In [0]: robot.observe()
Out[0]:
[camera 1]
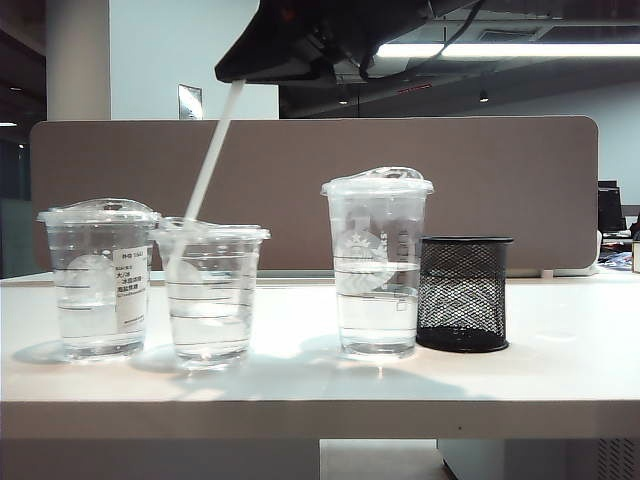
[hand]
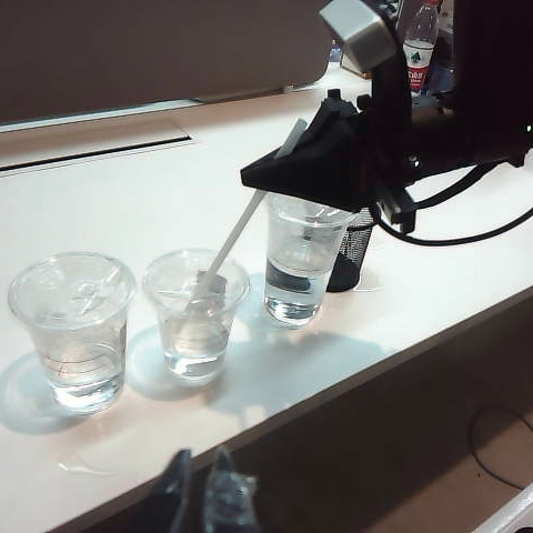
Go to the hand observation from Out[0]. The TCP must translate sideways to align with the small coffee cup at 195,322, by 45 millimeters to the left.
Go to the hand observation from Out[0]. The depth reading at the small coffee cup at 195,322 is 450 millimeters.
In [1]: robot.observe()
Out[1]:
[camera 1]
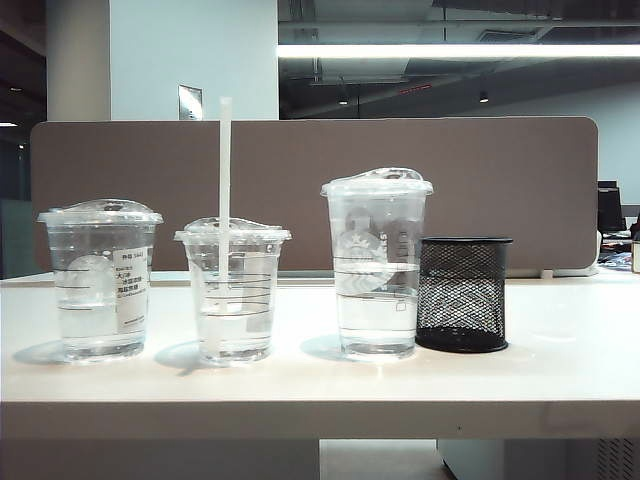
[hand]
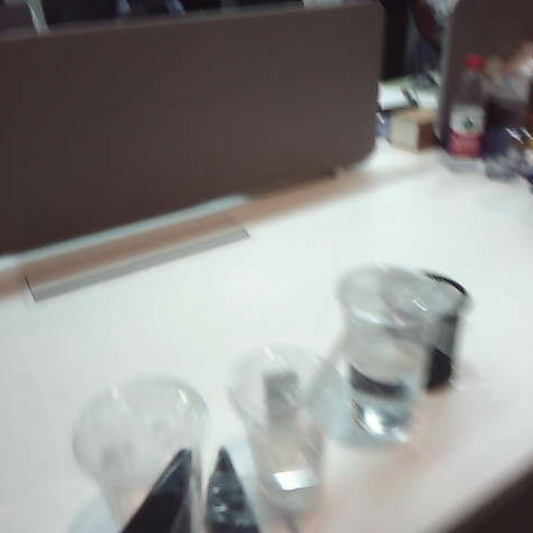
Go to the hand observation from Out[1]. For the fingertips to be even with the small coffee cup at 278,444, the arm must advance 214 millimeters.
